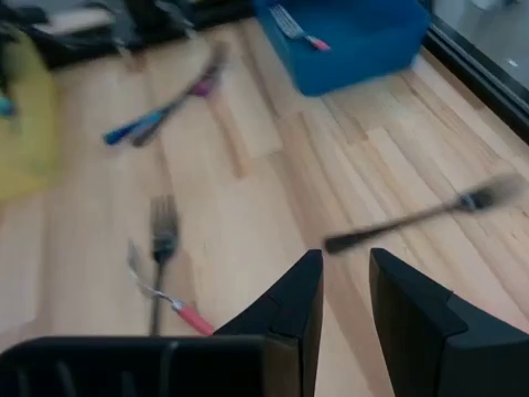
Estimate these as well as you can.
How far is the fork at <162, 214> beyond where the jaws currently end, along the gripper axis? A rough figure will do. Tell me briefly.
10 in ahead.
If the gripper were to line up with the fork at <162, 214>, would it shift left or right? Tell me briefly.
Should be left.
